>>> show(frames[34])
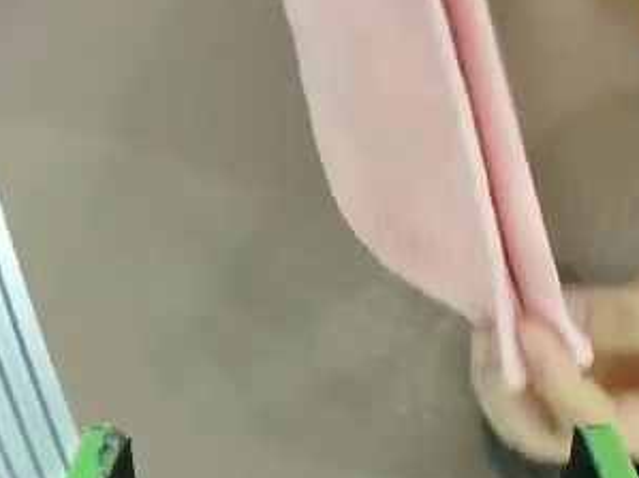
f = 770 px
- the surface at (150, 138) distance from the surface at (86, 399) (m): 0.221
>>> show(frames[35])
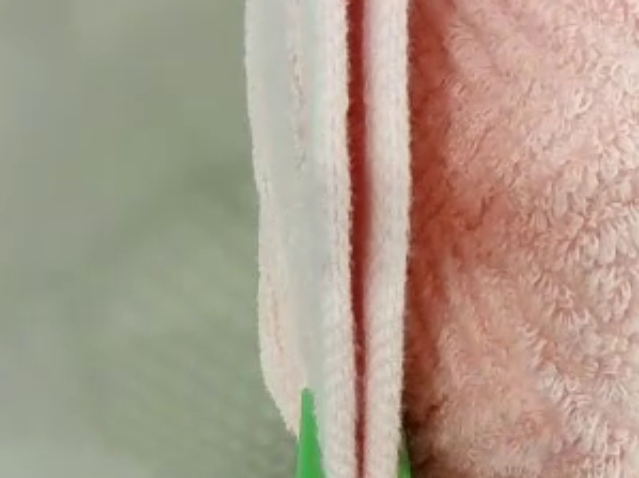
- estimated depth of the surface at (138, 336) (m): 0.525
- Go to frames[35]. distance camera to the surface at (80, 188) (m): 0.497
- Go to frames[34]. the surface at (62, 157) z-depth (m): 0.599
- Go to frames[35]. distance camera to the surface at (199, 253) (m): 0.518
